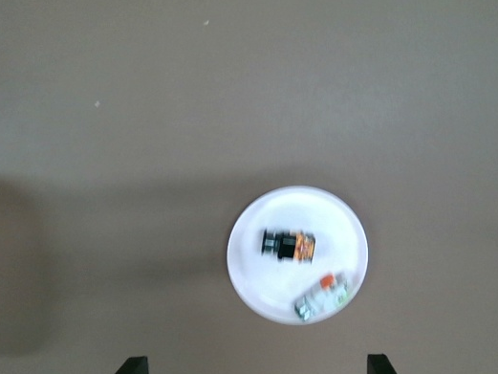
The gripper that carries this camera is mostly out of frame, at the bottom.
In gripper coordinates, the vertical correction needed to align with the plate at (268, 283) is 5.7 cm down.
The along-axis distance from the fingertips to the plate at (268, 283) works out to 33.9 cm.
